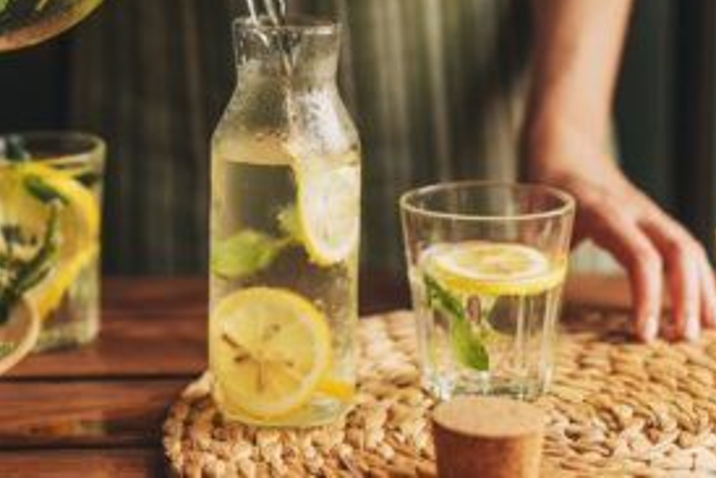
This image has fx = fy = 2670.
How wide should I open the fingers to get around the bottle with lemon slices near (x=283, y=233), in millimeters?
71 millimeters.
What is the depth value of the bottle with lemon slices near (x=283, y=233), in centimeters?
135.0 centimeters.
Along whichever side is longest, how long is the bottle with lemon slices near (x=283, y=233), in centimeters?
20.3 centimeters.
